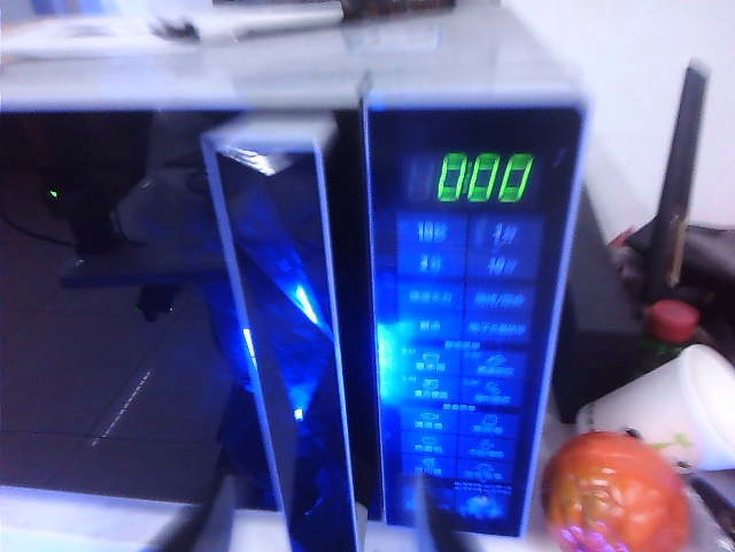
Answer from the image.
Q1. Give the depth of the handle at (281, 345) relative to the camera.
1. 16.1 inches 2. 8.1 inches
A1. 2. 8.1 inches

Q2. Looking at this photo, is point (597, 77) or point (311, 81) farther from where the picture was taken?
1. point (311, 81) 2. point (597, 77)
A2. 2. point (597, 77)

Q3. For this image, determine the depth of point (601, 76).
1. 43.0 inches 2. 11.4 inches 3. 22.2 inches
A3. 3. 22.2 inches

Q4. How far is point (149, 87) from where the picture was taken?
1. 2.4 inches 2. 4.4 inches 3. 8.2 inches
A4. 3. 8.2 inches

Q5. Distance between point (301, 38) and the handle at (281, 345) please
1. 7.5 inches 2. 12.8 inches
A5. 1. 7.5 inches

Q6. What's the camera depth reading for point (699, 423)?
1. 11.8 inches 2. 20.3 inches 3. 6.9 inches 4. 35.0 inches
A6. 1. 11.8 inches

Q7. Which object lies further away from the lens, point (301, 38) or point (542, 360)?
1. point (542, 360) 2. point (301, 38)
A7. 2. point (301, 38)

